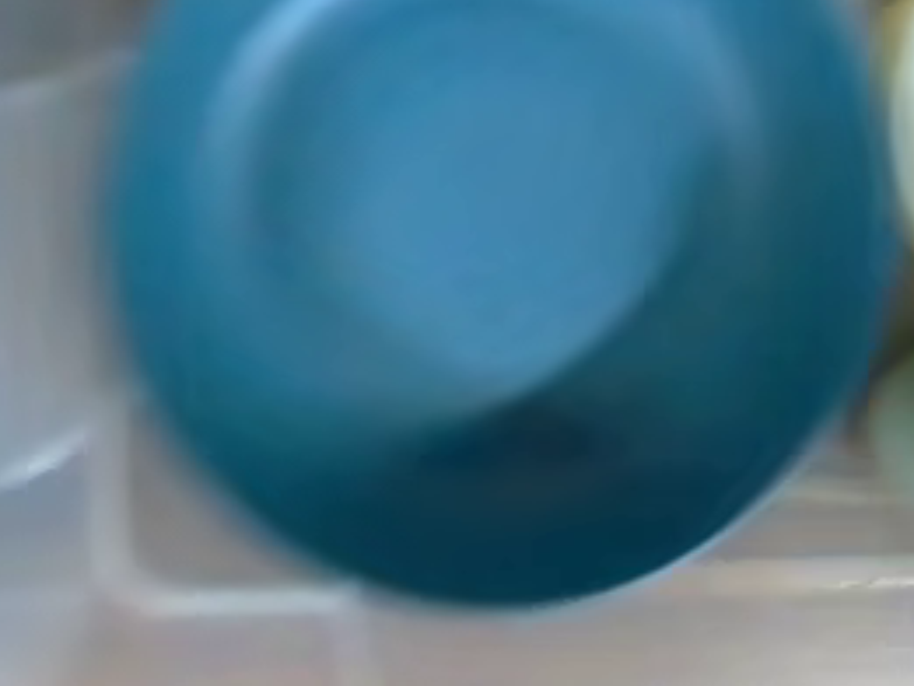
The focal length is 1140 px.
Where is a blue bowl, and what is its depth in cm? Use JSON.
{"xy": [502, 204], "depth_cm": 33.4}
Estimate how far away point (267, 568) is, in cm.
36.5
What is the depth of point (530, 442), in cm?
32.8
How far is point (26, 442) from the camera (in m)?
0.267
